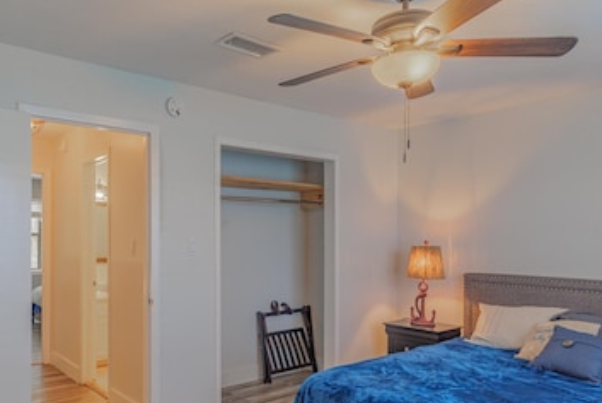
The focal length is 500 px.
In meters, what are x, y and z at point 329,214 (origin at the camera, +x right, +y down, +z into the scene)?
(0.25, 0.13, 4.72)

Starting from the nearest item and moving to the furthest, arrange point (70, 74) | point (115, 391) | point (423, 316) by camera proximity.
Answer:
point (70, 74)
point (115, 391)
point (423, 316)

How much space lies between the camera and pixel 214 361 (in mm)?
3652

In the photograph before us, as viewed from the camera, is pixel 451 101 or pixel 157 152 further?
pixel 451 101

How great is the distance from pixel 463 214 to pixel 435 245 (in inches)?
15.3

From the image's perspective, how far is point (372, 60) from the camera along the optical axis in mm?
2392

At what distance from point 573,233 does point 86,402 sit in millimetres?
4221

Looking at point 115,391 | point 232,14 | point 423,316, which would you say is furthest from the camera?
point 423,316

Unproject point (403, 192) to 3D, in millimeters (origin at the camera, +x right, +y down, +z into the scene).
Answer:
(1017, -75, 5211)

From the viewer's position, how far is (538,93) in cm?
408

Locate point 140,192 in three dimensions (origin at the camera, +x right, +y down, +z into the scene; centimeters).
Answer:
(-117, -6, 351)

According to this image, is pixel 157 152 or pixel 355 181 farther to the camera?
pixel 355 181

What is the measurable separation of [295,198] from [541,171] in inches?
87.9

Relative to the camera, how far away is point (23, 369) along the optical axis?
2666 mm

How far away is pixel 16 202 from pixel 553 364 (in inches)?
133

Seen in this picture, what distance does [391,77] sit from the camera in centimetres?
227

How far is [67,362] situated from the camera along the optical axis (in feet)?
15.7

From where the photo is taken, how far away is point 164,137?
138 inches

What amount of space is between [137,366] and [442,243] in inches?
118

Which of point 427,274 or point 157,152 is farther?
point 427,274

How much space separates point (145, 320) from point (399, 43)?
2422 millimetres

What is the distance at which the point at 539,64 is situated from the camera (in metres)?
3.42

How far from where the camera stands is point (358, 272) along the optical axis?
15.9 feet
